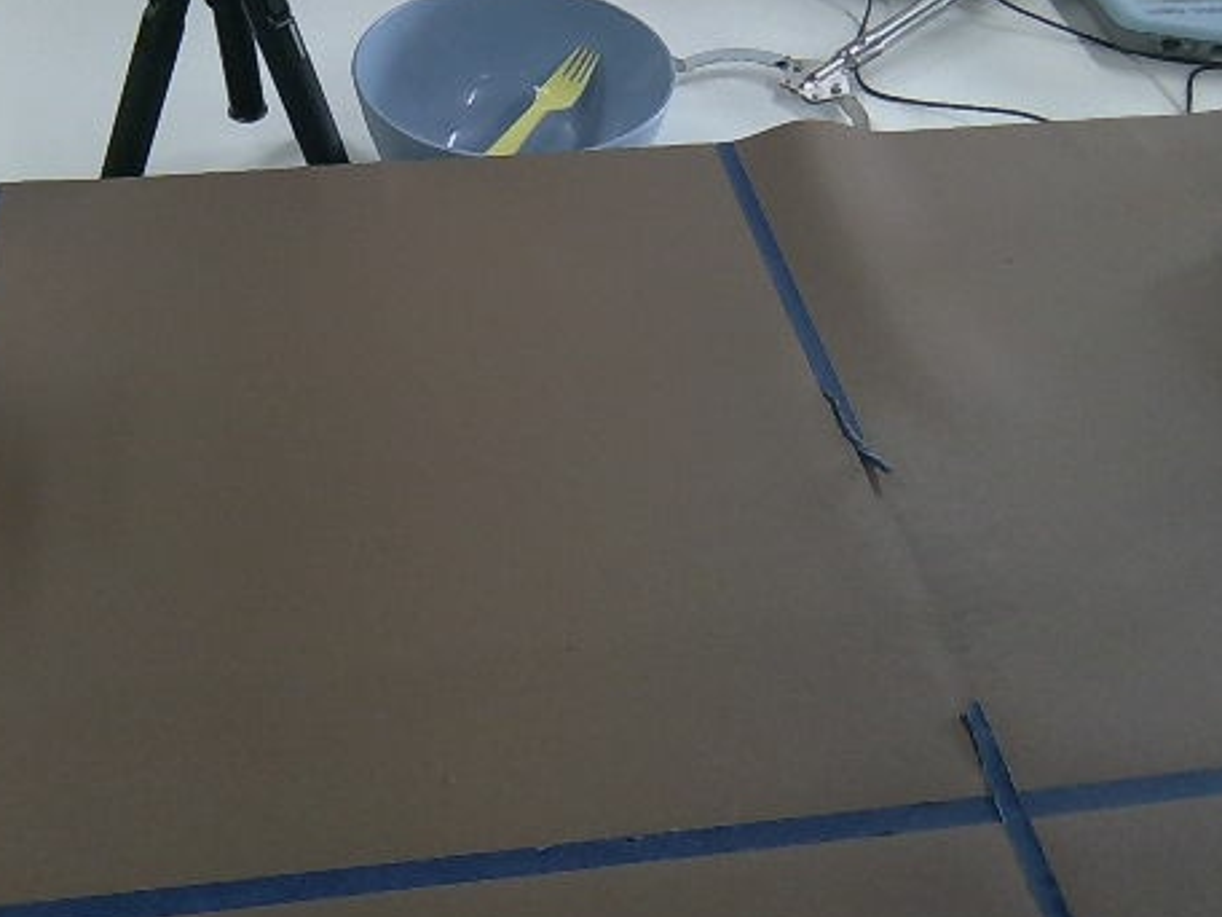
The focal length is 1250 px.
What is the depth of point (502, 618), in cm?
48.4
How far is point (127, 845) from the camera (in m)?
0.421
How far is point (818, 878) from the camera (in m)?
0.417
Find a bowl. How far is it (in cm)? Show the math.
Location: (451, 65)
Edge pixels: (355, 76), (671, 60)
Span in the image = √((671 − 355)² + (76 − 60)²) = 316 px
True span ≈ 19.3 cm
Distance = focal length × true span / span in the image = 1250 × 19.3 / 316 = 76.3 cm
